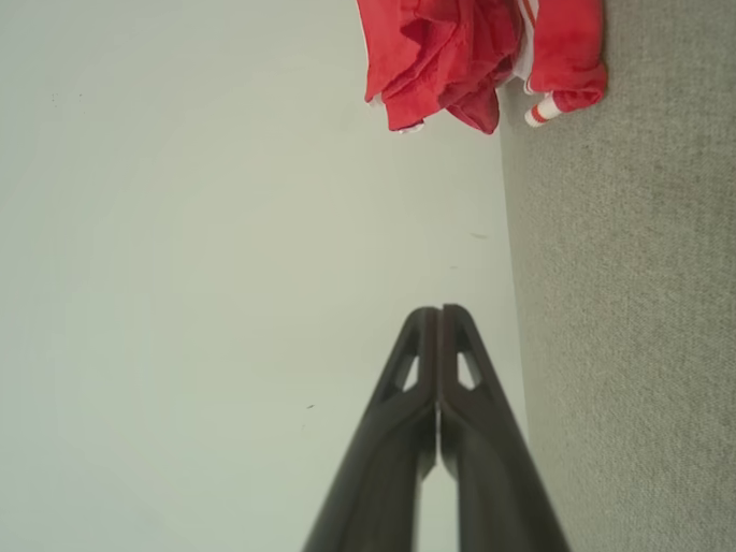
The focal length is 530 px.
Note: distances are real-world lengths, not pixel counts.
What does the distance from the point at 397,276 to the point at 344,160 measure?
13.4 cm

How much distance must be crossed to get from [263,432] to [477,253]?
0.331 m

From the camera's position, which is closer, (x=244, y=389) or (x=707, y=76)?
(x=707, y=76)

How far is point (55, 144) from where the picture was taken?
0.546m

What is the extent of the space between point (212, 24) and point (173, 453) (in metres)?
0.472

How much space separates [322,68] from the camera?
20.43 inches

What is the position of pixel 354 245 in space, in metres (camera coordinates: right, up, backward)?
(-0.013, 0.032, -0.574)

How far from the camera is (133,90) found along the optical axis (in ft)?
1.738

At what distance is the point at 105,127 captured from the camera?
541 mm

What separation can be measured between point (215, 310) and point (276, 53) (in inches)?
10.57

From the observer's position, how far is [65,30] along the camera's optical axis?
20.24 inches

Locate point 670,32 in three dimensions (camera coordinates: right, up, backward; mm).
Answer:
(88, 72, -145)

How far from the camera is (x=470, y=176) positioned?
55.1 centimetres

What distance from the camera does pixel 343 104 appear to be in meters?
0.529

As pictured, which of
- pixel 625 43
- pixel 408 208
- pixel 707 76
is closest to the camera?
pixel 707 76

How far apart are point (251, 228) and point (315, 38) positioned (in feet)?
0.631

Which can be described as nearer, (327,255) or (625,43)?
(625,43)

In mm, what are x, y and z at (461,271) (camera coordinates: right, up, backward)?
(104, 6, -584)

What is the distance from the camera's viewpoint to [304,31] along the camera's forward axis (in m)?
0.509

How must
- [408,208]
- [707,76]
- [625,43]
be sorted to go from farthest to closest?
1. [408,208]
2. [625,43]
3. [707,76]

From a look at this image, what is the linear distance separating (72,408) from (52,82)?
13.48 inches

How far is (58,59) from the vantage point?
0.521 m

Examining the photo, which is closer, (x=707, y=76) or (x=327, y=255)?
(x=707, y=76)
